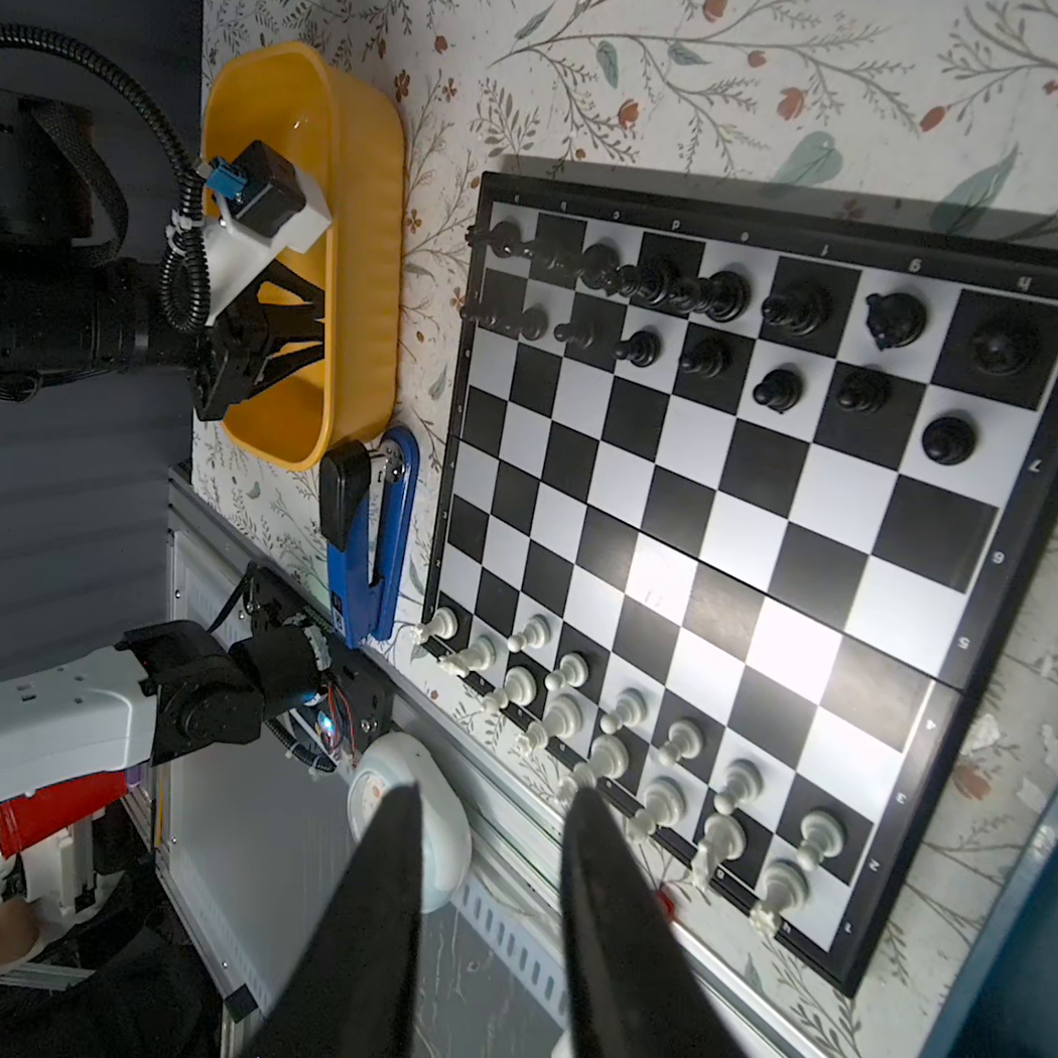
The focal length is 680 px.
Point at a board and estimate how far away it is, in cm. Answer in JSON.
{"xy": [780, 572], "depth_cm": 28.2}
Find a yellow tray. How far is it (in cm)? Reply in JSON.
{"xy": [282, 98], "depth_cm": 47.5}
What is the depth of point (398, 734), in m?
0.485
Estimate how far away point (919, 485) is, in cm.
24.4
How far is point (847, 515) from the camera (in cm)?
26.1
